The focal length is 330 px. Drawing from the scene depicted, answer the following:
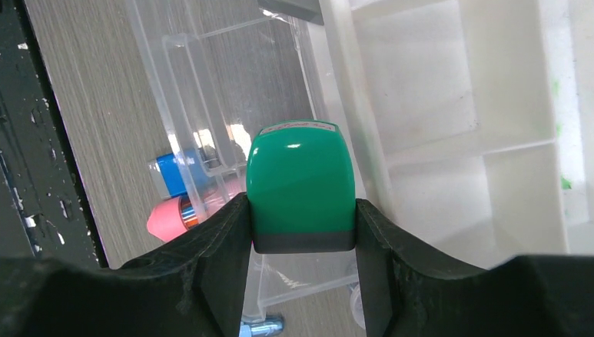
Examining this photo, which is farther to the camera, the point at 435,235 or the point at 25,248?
the point at 25,248

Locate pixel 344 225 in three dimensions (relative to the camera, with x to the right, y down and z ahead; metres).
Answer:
(0.019, 0.023, 0.132)

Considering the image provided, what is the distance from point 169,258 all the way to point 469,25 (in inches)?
5.85

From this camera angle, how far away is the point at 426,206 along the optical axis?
0.156 m

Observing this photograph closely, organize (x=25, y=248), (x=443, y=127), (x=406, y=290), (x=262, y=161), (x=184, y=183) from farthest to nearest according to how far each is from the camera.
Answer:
(x=25, y=248)
(x=184, y=183)
(x=443, y=127)
(x=262, y=161)
(x=406, y=290)

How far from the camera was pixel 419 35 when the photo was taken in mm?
145

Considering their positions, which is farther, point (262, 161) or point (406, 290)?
point (262, 161)

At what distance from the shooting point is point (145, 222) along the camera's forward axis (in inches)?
14.38

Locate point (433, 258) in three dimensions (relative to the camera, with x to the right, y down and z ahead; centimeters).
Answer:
(3.3, 2.2, 7.8)

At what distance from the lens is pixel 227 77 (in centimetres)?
34.1

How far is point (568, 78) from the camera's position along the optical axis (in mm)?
149

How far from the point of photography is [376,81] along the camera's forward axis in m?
0.145

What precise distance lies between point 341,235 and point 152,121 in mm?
280

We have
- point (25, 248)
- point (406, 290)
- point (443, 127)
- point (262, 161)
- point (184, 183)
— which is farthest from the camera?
point (25, 248)

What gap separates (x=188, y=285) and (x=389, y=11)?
129 mm

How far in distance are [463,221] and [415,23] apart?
0.097m

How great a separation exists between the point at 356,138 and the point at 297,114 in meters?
0.214

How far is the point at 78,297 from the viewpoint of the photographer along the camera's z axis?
0.040m

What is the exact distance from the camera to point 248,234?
5.00 inches

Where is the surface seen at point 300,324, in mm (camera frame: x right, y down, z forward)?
(5, 184, 394)

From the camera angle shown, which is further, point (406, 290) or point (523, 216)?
point (523, 216)

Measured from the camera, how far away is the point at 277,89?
1.130ft

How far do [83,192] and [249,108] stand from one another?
0.654 feet
